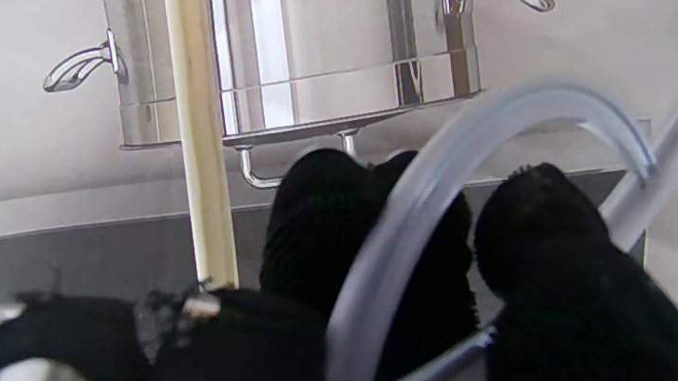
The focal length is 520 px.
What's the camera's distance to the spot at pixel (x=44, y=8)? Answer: 397 millimetres
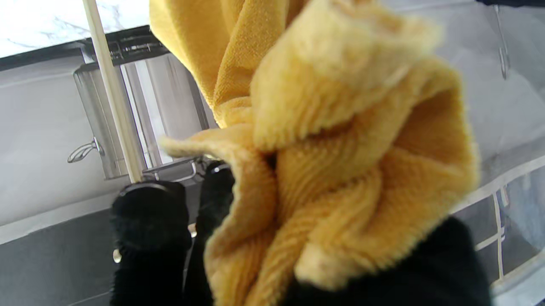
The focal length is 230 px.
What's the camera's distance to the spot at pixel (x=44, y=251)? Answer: 450 millimetres
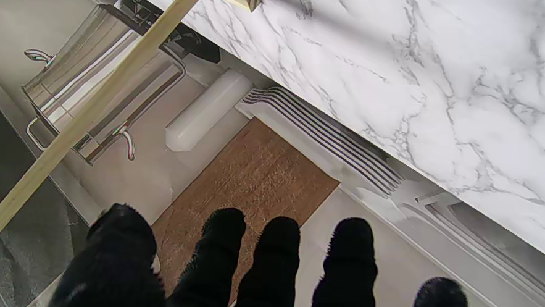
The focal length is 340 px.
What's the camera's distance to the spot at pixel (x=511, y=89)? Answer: 227 millimetres
